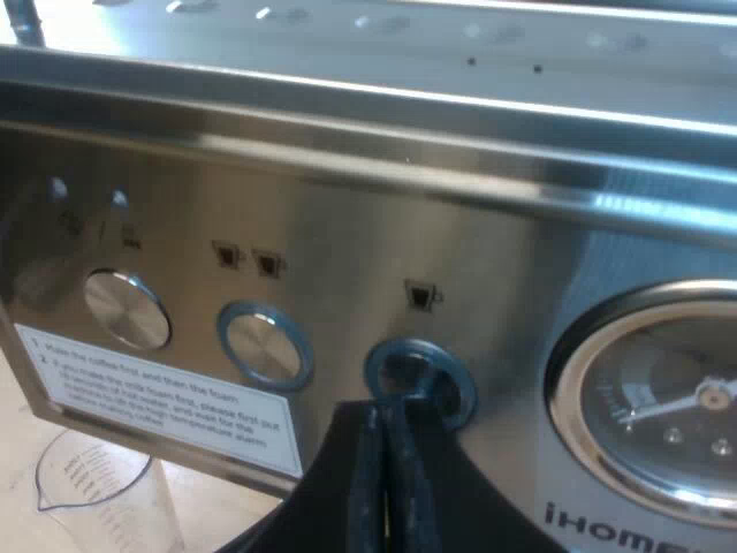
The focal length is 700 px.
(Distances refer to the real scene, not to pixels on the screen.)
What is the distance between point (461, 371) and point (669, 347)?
32 mm

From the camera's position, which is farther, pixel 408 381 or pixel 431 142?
pixel 408 381

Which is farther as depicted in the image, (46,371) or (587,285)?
(46,371)

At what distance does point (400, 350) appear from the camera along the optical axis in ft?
0.388

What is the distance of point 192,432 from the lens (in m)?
0.157

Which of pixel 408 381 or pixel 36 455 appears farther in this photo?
pixel 36 455

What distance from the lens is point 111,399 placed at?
16.1 centimetres

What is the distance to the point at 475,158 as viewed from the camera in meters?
0.094

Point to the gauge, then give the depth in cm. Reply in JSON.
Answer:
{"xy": [674, 403], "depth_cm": 10.6}

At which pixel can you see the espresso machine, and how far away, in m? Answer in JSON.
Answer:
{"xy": [461, 265], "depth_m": 0.104}

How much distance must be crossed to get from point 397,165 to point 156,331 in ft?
0.220

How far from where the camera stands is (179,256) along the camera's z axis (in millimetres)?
124

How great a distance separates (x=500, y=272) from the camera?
4.01 inches

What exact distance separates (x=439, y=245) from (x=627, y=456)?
47mm

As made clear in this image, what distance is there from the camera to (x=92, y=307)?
14.2 cm

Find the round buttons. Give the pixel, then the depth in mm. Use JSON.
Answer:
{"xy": [127, 309], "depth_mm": 138}

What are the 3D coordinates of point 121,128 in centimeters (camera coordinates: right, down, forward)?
(-4.1, -2.6, 11.3)

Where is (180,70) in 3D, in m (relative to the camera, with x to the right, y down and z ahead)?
(-0.029, -0.032, 0.105)

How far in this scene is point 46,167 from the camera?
123mm

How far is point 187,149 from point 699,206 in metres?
0.074
